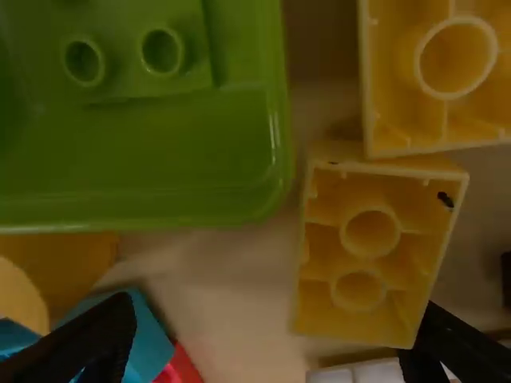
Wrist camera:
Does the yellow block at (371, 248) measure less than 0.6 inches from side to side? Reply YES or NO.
NO

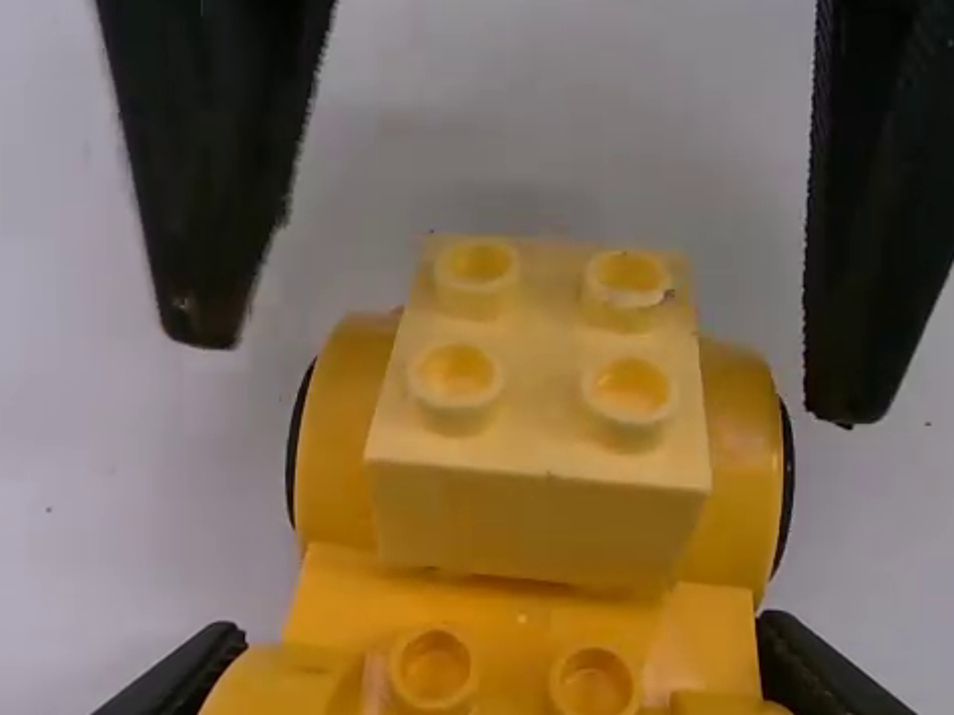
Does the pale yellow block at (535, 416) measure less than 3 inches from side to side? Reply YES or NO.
YES

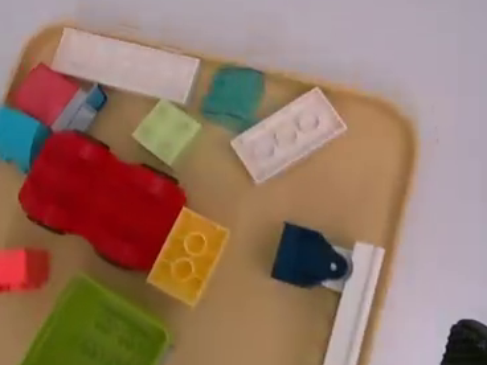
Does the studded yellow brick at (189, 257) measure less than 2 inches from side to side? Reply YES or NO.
YES

